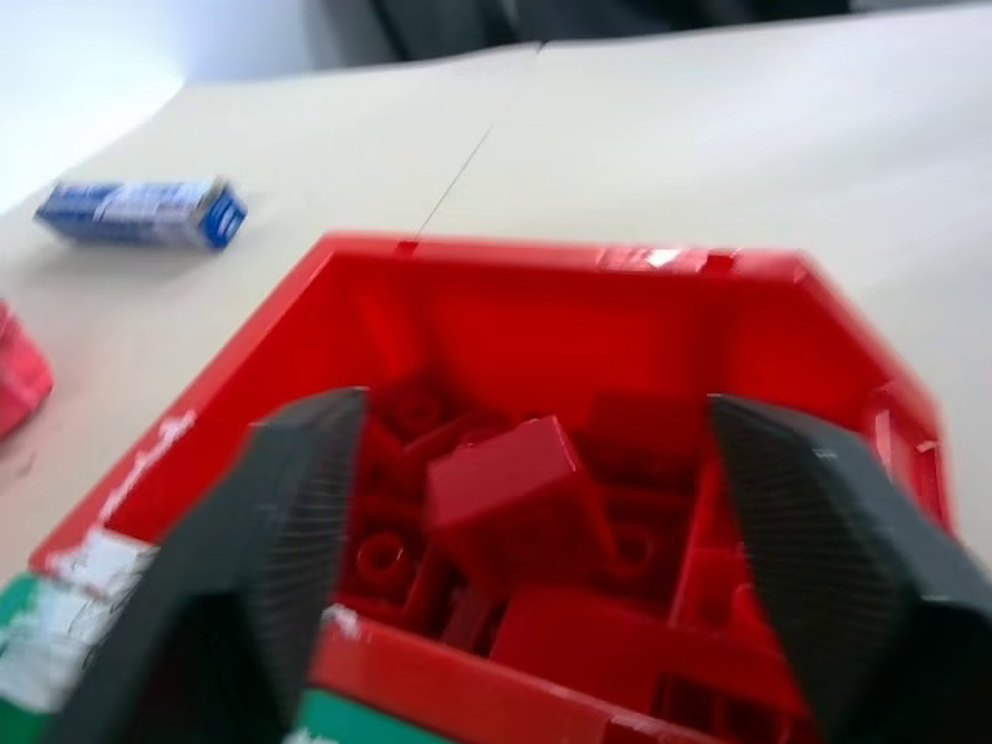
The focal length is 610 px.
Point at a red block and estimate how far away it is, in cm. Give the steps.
Location: (504, 473)
Edge pixels: (431, 544), (592, 483)
Apparent size = sqrt((592 - 431)^2 + (544 - 483)^2) = 172 px
Actual size ≈ 4.3 cm
Depth = focal length * actual size / apparent size = 610 * 4.3 / 172 = 15.2 cm
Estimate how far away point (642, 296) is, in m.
0.163
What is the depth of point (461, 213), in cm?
36.0
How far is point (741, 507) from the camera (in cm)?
9.0
